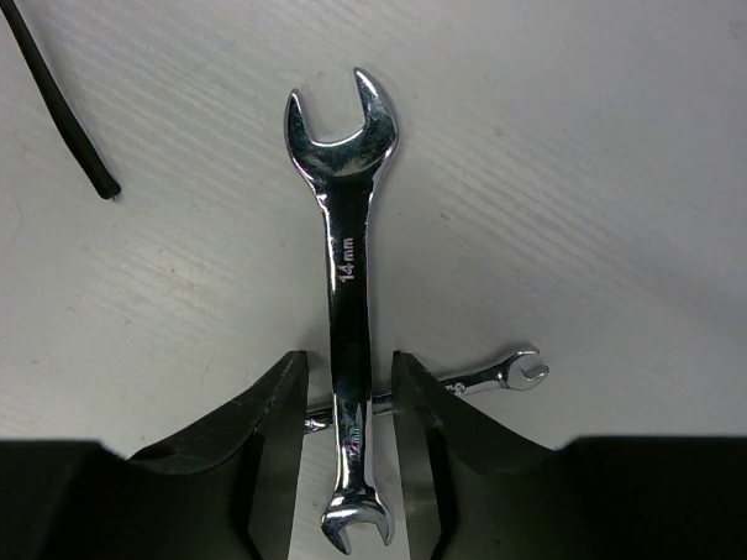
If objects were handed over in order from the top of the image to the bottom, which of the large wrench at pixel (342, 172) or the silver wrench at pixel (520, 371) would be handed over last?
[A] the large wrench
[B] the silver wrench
[B] the silver wrench

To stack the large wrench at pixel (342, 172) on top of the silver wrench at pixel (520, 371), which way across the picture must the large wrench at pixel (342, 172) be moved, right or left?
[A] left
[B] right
[B] right

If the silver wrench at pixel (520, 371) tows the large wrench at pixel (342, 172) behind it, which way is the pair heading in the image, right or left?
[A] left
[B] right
[B] right

